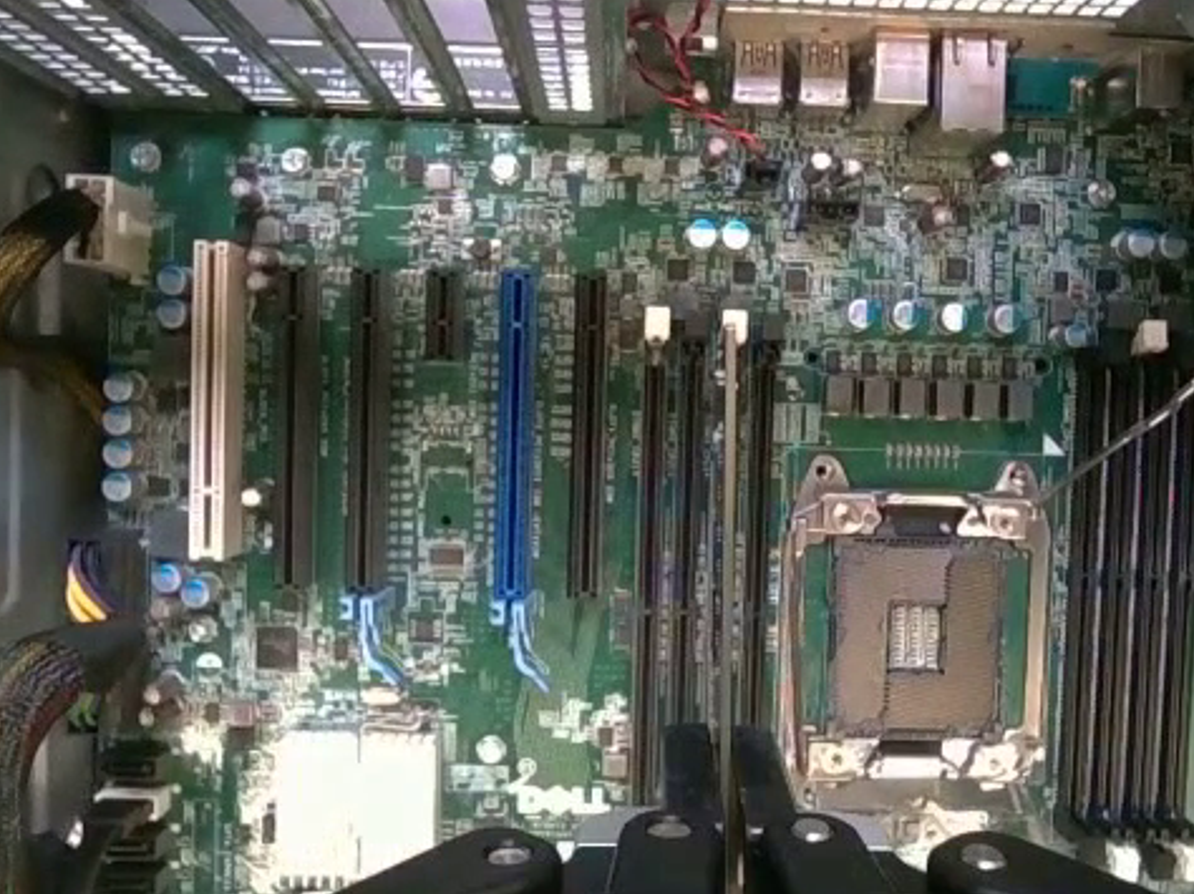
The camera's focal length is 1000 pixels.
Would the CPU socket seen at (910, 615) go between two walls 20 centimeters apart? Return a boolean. true
